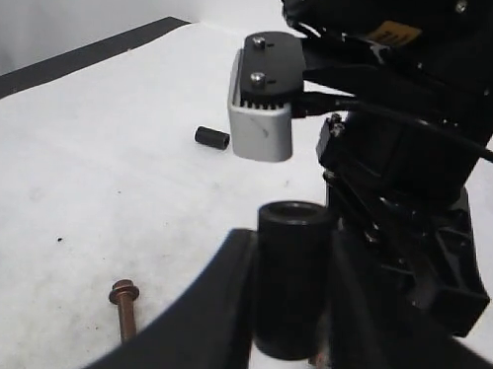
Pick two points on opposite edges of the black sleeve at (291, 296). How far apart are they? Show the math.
True size ≈ 3.5 cm
Edge pixels: (287, 360), (298, 201)
Size in the image = √((298 - 287)² + (360 - 201)²) = 159 px
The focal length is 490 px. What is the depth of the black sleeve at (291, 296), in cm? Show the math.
Depth = focal length · true size / size in the image = 490 · 3.5 / 159 = 10.8 cm
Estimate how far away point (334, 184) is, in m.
0.246
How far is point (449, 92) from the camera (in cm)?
19.2
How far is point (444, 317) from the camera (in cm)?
18.1
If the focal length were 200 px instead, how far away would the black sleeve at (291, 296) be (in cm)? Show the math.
Depth = focal length · true size / size in the image = 200 · 3.5 / 159 = 4.4 cm
